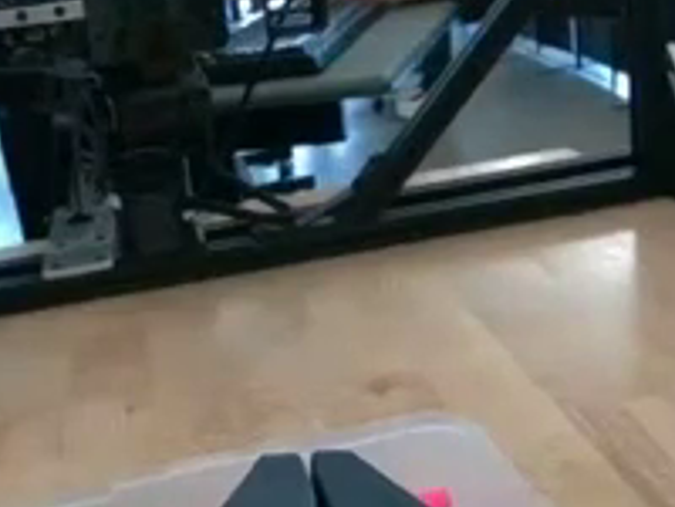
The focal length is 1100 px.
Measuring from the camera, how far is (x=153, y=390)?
1.956 feet

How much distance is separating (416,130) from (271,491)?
698mm

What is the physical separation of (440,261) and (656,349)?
0.20 meters

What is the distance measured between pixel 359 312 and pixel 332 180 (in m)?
0.22

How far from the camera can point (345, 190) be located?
2.627ft

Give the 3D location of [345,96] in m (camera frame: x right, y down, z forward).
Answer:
(0.004, -0.148, 1.050)

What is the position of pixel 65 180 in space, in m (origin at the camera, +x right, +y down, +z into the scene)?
(-0.283, -0.075, 1.111)

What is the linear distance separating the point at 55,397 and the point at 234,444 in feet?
0.44

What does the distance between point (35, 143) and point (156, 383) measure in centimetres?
62.4

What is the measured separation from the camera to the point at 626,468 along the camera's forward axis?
449 mm

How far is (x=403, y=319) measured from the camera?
64.8cm

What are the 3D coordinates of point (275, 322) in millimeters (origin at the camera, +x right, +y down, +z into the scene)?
(-40, 42, 668)

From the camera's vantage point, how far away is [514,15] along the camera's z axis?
0.79m

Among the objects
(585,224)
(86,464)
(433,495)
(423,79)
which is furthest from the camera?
(423,79)

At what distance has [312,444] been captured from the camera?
513 mm

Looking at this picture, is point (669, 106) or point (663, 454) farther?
point (669, 106)

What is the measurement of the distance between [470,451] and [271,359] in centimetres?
17.9

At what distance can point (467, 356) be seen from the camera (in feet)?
1.94

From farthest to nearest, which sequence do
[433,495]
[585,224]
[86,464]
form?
[585,224], [86,464], [433,495]

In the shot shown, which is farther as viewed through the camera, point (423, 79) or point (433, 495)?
point (423, 79)

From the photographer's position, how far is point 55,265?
0.77m

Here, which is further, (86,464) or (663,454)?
(86,464)

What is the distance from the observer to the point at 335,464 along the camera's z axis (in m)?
0.10
